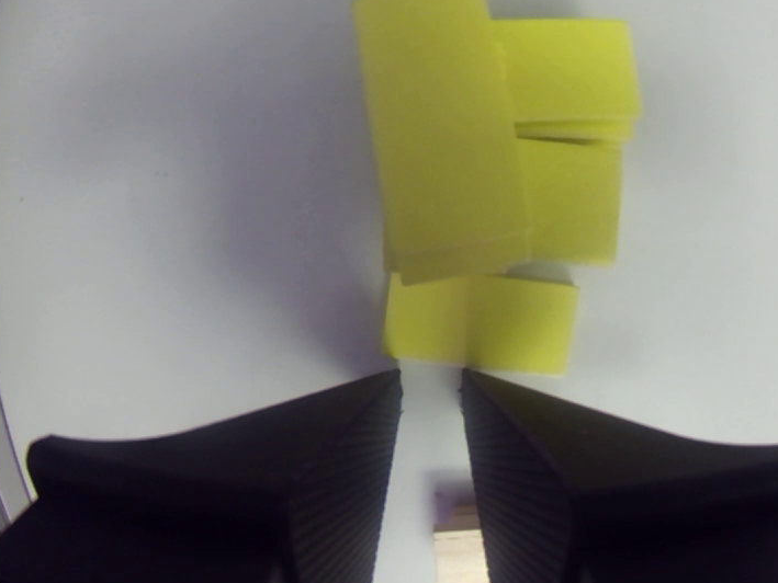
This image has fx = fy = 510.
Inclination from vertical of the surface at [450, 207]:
89 degrees
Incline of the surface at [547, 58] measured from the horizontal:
1 degree
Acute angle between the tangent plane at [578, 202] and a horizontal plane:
3 degrees
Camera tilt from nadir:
9 degrees
